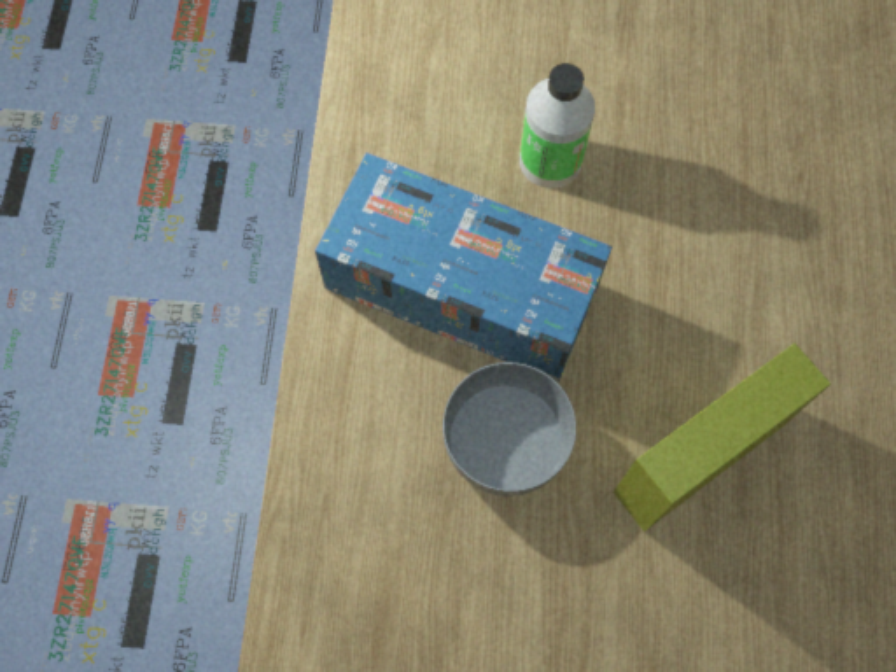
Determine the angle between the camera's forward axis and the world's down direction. approx. 21°
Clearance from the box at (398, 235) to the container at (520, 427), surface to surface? approx. 0.5in
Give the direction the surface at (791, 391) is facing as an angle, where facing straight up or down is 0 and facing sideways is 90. approx. 0°
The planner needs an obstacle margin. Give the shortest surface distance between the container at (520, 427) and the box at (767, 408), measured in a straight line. approx. 1.8in
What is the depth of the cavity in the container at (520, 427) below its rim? approx. 1.7in
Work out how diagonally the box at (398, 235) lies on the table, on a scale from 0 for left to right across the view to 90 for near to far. approx. 23°
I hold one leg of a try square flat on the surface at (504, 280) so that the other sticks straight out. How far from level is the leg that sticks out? approx. 90°
